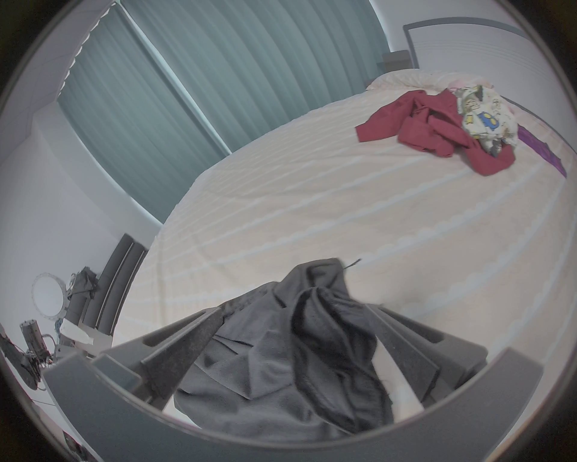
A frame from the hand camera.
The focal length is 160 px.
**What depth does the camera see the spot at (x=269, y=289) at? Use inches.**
Its depth is about 8 inches.

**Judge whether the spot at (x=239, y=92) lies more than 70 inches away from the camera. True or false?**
False

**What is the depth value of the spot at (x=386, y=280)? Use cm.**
Looks like 15 centimetres.

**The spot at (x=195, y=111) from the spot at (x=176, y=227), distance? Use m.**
About 1.17 metres, straight-line.

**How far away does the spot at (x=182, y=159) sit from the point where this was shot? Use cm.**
Roughly 138 centimetres from the viewpoint.

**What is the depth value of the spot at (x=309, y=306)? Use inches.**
It's about 6 inches away.

